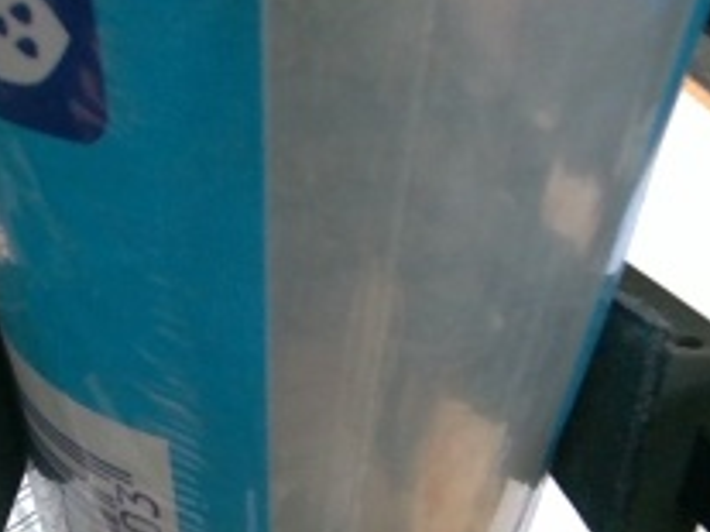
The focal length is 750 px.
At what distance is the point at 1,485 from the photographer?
0.078 meters

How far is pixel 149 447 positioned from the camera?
64 mm

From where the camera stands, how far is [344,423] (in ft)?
0.206

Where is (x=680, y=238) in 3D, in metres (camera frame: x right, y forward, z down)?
(0.188, 0.478, -0.016)

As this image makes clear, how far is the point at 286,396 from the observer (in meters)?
0.060

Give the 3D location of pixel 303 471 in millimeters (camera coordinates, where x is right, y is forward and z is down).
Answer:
(-5, 64, 18)

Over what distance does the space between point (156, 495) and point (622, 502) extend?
5.1 centimetres

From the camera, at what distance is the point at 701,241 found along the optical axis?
47.9 centimetres

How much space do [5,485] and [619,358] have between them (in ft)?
0.231

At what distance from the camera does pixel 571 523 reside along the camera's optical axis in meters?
0.373

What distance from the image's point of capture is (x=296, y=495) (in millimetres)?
65

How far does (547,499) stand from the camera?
377 millimetres

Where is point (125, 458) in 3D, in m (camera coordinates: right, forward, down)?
(-0.021, 0.065, 0.018)

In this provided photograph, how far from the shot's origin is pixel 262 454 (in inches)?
2.46
